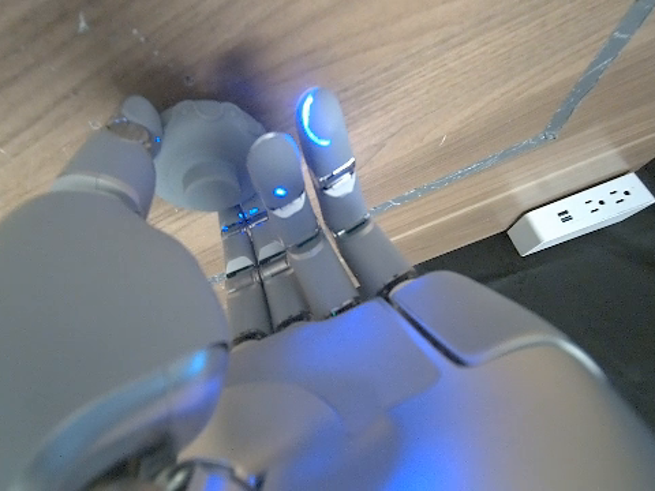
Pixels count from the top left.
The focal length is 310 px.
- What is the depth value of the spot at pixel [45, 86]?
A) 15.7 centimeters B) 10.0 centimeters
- B)
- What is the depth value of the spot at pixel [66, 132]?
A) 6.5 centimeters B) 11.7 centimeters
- B)
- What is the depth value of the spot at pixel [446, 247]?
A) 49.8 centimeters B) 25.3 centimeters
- A)
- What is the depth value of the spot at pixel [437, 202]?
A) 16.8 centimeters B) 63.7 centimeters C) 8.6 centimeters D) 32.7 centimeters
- D)
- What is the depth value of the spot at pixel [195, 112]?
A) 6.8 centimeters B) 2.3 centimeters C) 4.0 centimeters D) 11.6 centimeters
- D)
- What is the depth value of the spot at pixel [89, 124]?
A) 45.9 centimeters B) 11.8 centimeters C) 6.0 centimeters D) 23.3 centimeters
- B)
